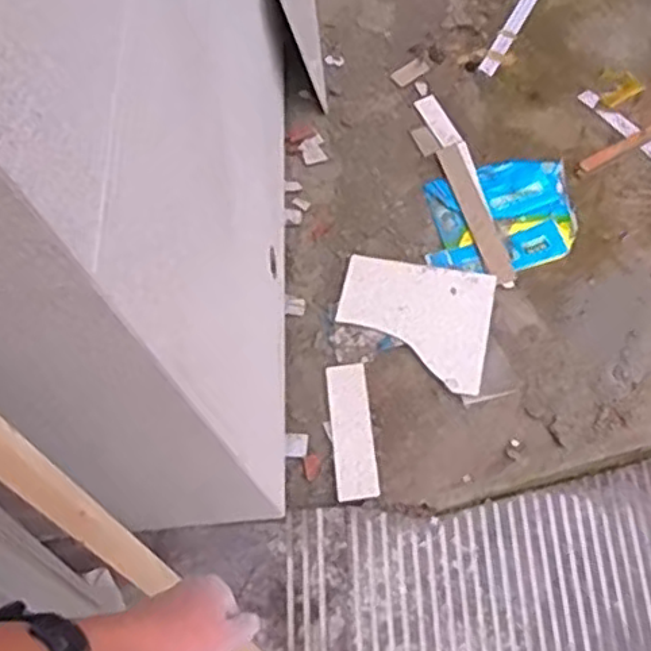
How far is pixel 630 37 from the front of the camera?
77.44 inches

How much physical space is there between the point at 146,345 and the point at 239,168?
1.974ft

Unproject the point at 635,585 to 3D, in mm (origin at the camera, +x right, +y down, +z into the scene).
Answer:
(616, 517, 1430)

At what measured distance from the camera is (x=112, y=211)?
744mm

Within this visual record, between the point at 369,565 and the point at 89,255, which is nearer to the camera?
the point at 89,255

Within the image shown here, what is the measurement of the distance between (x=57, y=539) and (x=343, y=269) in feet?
2.624

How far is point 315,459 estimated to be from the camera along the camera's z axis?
1.514 metres

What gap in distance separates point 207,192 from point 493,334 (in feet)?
2.523

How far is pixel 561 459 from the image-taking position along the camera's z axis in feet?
4.808

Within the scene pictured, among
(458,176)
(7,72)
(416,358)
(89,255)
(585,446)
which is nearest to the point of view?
(7,72)

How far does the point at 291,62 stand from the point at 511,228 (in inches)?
27.58

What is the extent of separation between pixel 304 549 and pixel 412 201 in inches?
33.69

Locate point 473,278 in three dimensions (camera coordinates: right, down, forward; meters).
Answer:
(0.338, -0.105, 1.691)

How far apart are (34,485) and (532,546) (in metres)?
1.024

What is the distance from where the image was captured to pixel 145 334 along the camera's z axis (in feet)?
2.638

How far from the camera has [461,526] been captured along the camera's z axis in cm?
144.2

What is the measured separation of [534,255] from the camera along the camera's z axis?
171.9 centimetres

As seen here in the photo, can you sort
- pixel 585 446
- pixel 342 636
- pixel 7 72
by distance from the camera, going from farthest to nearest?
pixel 585 446
pixel 342 636
pixel 7 72

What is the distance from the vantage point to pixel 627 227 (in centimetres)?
170.2

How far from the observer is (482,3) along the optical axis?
207.7 cm

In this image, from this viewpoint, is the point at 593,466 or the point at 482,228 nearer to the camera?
the point at 593,466

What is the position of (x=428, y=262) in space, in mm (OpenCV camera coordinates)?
(240, -143, 1720)

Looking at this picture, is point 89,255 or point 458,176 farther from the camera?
point 458,176
